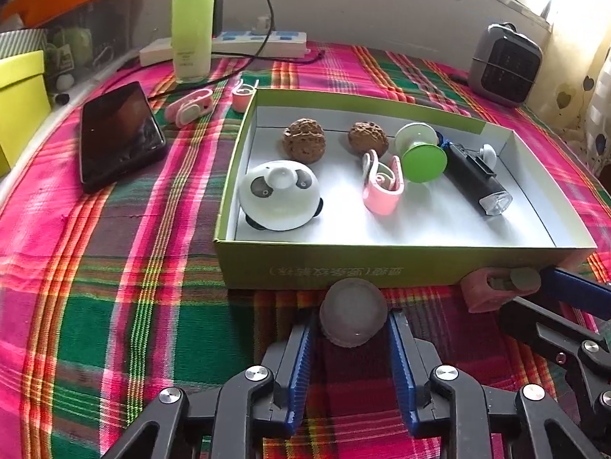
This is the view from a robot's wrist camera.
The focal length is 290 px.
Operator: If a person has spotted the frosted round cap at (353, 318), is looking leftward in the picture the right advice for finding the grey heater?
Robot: No
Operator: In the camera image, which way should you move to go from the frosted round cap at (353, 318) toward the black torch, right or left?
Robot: Right
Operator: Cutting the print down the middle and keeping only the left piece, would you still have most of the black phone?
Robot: Yes
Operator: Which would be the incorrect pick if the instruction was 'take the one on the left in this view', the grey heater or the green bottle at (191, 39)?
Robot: The grey heater
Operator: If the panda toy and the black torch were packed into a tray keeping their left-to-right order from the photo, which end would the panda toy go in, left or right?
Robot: Left
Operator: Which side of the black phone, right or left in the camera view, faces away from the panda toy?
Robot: Left
